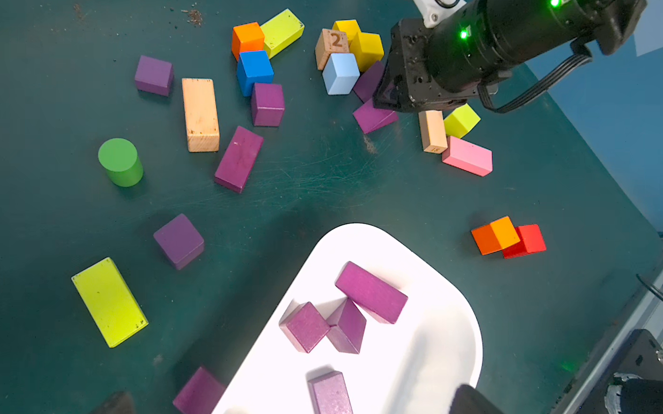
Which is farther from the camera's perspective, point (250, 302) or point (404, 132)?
point (404, 132)

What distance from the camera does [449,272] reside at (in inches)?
14.49

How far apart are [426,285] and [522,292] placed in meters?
0.175

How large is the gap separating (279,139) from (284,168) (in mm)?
32

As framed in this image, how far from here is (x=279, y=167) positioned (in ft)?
1.071

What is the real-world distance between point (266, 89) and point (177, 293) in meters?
0.199

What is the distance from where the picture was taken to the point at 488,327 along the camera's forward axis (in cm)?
36.6

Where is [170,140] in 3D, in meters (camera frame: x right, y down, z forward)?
(-0.157, -0.060, 0.291)

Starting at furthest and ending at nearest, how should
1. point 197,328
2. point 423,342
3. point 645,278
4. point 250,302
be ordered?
1. point 645,278
2. point 423,342
3. point 250,302
4. point 197,328

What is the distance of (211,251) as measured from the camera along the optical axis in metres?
0.276

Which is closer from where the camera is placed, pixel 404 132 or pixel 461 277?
pixel 461 277

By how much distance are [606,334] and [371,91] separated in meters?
0.395

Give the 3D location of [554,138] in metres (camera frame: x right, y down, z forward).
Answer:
(0.318, -0.093, 0.510)

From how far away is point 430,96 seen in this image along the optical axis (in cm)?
28.3

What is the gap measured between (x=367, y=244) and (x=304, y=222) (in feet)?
0.231

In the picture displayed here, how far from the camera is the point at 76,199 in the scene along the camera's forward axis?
0.803 feet

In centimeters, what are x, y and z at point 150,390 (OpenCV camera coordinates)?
(-14.1, 13.3, 22.7)

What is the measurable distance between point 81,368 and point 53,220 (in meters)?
0.113

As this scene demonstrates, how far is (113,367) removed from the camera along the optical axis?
0.222 metres

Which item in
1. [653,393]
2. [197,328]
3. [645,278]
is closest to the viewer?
[197,328]

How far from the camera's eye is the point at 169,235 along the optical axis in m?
0.239

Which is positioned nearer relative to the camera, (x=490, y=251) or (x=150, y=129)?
(x=150, y=129)

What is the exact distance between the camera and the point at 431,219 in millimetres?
380
